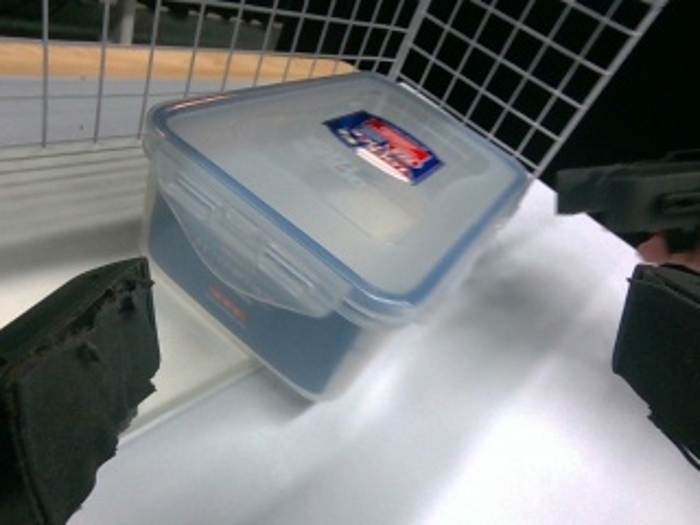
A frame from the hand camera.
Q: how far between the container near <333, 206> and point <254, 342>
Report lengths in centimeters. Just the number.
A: 6.2
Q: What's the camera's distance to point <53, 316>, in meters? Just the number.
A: 0.067
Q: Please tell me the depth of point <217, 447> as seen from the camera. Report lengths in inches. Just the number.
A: 6.9
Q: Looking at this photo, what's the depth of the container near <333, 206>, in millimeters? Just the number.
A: 188
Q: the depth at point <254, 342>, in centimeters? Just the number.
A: 18.9
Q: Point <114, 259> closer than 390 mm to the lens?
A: yes
